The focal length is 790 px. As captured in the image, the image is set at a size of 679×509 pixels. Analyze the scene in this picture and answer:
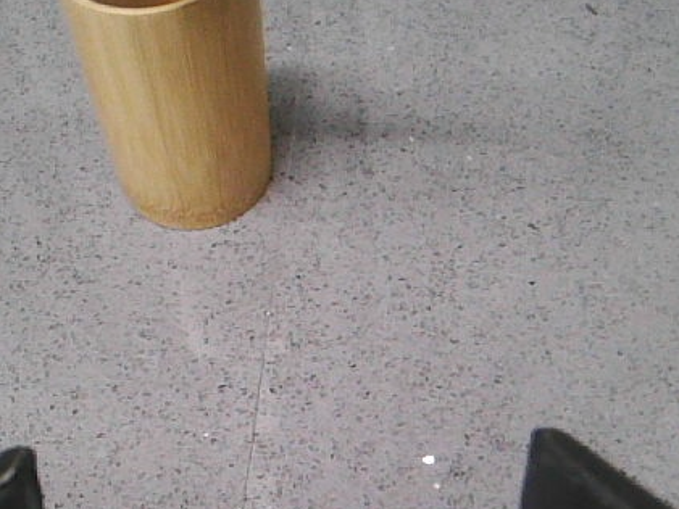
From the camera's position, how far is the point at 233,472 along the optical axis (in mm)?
316

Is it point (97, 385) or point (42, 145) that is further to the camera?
point (42, 145)

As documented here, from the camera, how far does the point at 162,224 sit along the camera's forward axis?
39.0 centimetres

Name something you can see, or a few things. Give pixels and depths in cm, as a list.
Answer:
- bamboo cup [171, 82]: 30.7 cm

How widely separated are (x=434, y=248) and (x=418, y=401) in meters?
0.08

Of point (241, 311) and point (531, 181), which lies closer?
point (241, 311)

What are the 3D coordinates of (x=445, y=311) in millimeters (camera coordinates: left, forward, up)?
(-48, 362, -26)

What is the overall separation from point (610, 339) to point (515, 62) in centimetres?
18.4

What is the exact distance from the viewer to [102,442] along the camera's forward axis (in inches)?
12.73

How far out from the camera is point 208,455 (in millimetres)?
320

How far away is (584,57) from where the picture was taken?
1.522 ft

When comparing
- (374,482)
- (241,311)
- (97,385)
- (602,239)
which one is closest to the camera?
(374,482)

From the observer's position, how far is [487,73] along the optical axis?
45.7 centimetres

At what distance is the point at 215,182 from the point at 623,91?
23.4 centimetres

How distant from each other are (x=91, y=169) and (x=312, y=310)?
0.486ft

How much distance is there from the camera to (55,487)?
12.28 inches

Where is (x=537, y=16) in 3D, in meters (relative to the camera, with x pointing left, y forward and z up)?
(-0.117, 0.486, 0.141)

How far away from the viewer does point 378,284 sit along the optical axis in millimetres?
371
